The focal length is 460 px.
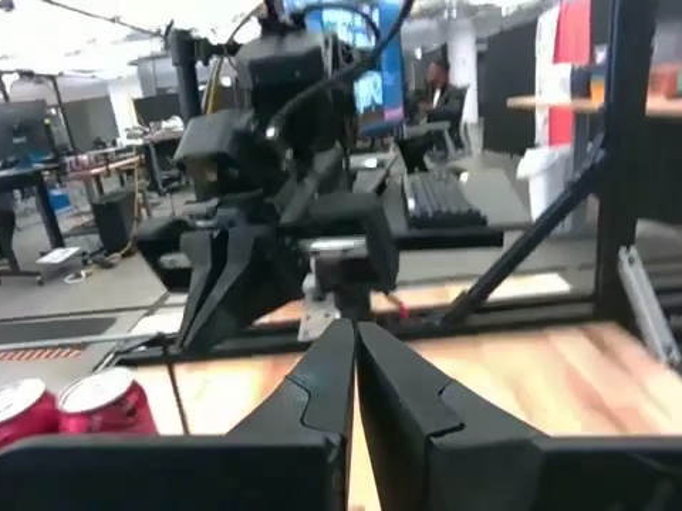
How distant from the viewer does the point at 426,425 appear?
61 millimetres

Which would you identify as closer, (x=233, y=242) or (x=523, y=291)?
(x=233, y=242)

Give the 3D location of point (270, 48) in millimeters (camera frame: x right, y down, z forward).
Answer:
(-48, -139, 308)

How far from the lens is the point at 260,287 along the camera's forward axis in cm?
27.3

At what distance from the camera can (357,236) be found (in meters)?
0.261

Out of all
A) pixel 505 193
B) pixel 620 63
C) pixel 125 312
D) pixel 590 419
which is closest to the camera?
pixel 590 419

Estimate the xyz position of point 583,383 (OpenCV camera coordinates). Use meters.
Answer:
(0.278, 0.148, 0.543)

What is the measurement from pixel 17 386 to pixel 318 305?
18.42 inches

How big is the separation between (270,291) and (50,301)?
368.9 centimetres

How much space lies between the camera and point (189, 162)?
0.881 ft

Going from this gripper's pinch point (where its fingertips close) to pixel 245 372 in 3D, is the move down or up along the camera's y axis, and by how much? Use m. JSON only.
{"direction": "down", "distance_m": 0.145}

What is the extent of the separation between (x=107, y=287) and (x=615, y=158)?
3604 millimetres

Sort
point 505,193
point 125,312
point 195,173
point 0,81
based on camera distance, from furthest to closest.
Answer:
1. point 0,81
2. point 125,312
3. point 505,193
4. point 195,173

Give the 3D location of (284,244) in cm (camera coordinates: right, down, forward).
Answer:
(-3.4, -0.6, 27.1)

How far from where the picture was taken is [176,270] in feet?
1.083

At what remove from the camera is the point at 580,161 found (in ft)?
10.311

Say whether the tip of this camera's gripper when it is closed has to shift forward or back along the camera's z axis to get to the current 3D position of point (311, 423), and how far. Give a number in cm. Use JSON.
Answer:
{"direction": "back", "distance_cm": 5.0}

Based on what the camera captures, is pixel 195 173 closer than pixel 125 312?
Yes

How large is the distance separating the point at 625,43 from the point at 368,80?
73.8 cm

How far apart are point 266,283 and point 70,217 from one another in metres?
5.077

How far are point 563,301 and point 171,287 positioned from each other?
57.9cm

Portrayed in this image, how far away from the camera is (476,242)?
946 mm

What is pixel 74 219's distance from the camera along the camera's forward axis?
4535 mm

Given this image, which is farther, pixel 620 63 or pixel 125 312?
pixel 125 312

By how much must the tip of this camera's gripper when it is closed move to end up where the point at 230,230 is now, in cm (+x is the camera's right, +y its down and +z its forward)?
(-7.2, -3.5, 17.1)

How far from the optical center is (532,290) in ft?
2.462

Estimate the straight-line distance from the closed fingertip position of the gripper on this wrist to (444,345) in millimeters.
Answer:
564
